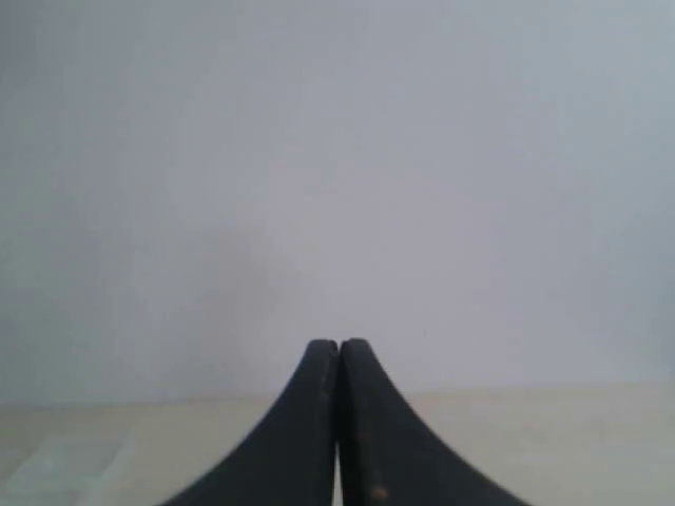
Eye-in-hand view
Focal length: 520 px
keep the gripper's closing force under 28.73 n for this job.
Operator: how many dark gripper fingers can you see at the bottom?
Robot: there are two dark fingers.
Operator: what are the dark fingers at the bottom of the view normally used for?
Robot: gripping and picking things up
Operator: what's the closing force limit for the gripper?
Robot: 28.73 n
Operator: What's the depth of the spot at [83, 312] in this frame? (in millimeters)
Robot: around 605 mm
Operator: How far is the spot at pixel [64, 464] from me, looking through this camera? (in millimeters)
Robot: around 511 mm
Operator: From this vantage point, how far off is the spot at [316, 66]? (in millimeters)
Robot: around 561 mm
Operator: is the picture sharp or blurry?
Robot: it's pretty blurry, with soft edges and little fine detail.
